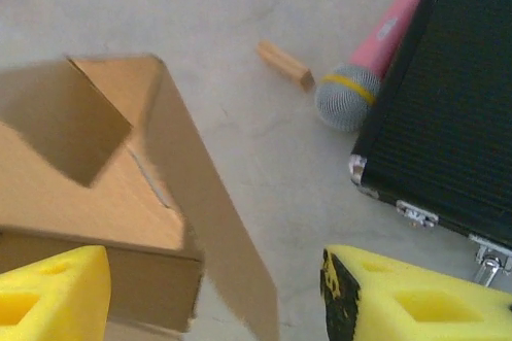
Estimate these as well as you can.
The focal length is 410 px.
Measure the sideways offset of the pink microphone at (379, 41) from the jaws. (in millimeters) Positive means left. Answer: -141
Looking at this frame, should the TCP go left to align with the black case at (459, 72)? Answer: No
In a straight line, how far is the small wooden block at (284, 64) from the fingertips? (in millimeters) Answer: 303
